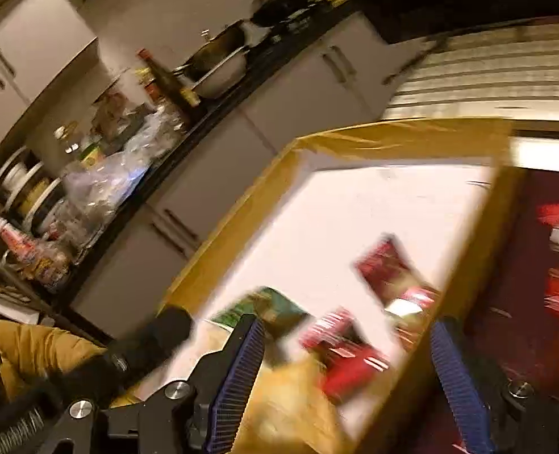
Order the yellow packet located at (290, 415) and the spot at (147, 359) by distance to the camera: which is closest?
the spot at (147, 359)
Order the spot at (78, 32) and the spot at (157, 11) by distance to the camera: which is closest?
the spot at (78, 32)
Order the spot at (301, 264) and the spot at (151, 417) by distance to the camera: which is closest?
the spot at (151, 417)
